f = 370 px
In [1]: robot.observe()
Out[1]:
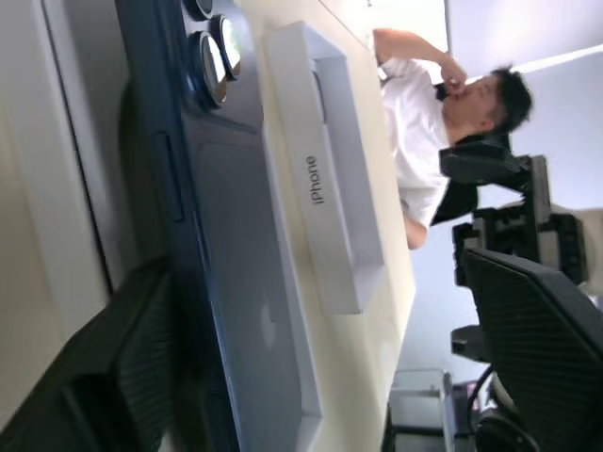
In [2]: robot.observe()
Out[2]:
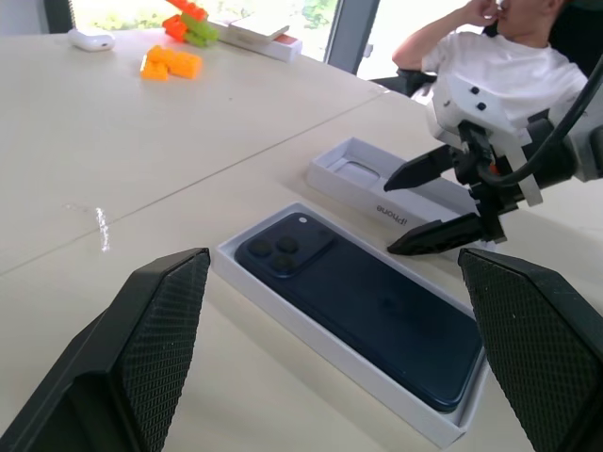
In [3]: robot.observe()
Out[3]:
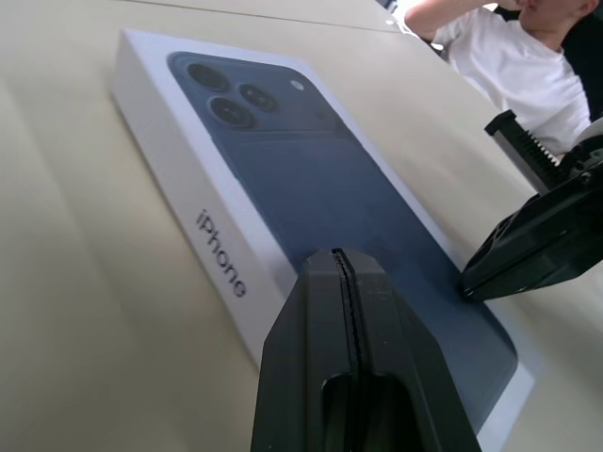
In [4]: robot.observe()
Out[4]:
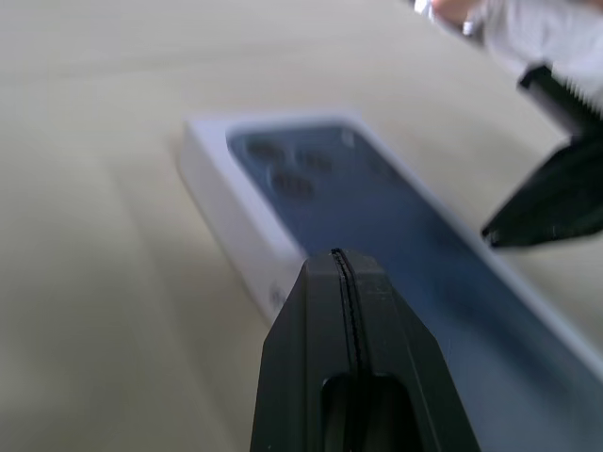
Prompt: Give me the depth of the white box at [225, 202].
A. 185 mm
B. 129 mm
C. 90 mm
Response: B

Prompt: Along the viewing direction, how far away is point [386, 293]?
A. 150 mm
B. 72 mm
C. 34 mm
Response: B

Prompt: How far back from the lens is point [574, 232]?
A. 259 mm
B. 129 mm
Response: B

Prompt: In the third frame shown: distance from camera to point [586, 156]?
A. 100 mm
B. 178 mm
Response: B

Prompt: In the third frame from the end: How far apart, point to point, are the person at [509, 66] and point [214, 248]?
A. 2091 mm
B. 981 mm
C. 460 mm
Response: B

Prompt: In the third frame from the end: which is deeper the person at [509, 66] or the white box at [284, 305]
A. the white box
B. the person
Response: B

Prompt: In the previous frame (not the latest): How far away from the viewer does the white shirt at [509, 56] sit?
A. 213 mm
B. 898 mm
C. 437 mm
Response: B

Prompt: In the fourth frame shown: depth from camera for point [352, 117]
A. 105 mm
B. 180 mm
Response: B

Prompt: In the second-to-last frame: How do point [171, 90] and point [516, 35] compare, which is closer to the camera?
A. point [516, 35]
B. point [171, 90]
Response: B

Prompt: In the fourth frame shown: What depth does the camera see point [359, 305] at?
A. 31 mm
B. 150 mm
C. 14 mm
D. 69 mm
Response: D

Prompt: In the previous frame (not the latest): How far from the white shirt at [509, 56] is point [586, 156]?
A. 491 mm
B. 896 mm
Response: B

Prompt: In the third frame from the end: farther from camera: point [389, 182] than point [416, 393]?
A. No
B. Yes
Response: B

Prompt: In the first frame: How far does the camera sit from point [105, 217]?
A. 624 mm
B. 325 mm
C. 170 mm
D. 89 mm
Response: D

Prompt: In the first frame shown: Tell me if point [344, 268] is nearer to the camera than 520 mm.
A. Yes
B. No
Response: A

